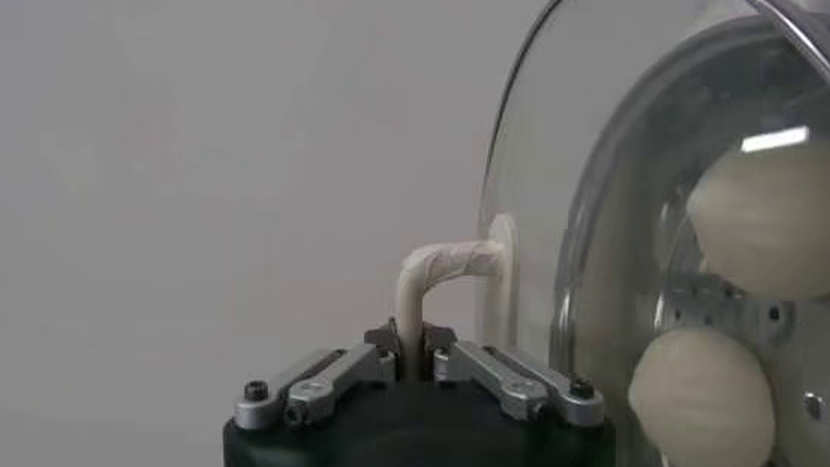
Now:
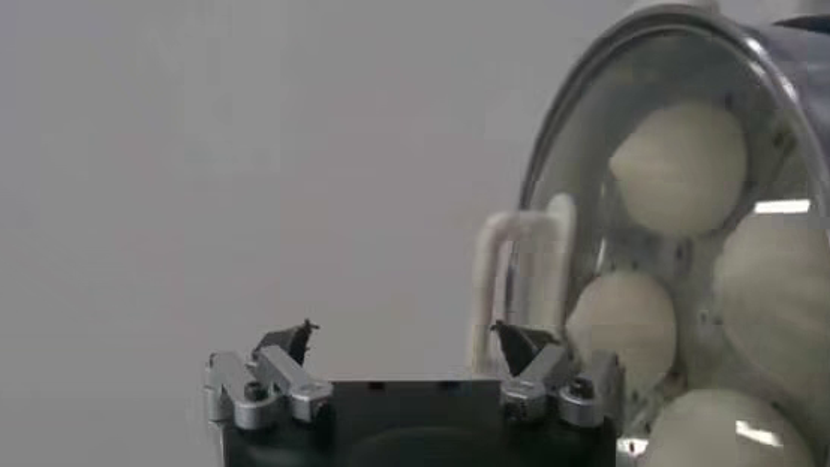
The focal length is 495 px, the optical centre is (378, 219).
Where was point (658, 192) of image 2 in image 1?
[752, 245]
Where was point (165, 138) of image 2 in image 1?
[172, 162]
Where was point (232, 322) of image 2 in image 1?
[247, 359]
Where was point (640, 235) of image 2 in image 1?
[716, 283]
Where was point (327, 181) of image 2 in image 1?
[345, 204]
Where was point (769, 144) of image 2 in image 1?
out of view
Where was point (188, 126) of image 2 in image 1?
[195, 148]
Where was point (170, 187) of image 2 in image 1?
[177, 215]
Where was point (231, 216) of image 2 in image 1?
[243, 244]
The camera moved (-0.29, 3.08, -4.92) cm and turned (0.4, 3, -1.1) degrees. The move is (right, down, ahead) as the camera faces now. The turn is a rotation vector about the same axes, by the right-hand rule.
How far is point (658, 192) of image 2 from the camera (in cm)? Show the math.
Match in image 1: (752, 245)
Lens distortion: small
Without the rotation = (752, 245) rotated by (-0.4, -3, 1.1) degrees = (712, 254)
Shift in y = 254 − 192 = 62 px
Pixels from centre = 254 − 219 = 35 px
Depth = (focal length × move down − pixels from centre × move ahead) / shift = (495 × 3.08 − 35 × (-4.92)) / 62 = (1524.6 − (-172.2)) / 62 = 1696.8 / 62 = 27.4 cm
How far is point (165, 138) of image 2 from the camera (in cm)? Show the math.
Match in image 1: (172, 162)
Lens distortion: small
Without the rotation = (172, 162) rotated by (-0.4, -3, 1.1) degrees = (142, 160)
Shift in x = 142 − 165 = -23 px
Pixels from centre = 142 − 378 = -236 px
Depth = (focal length × move right − pixels from centre × move ahead) / shift = (495 × (-0.29) − (-236) × (-4.92)) / (-23) = (-143.55 − 1161.12) / (-23) = -1304.67 / (-23) = 56.7 cm
